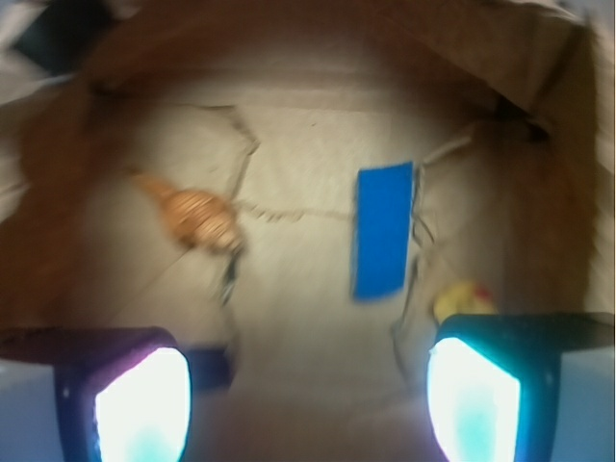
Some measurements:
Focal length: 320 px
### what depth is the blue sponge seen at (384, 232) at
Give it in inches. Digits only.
6.7

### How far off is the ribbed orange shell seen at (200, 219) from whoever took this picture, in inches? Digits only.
6.3

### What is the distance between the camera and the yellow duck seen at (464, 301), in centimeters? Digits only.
16.2

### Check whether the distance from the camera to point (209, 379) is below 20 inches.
yes

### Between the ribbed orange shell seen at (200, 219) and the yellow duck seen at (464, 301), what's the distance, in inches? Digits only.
5.6

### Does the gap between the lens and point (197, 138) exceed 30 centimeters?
no

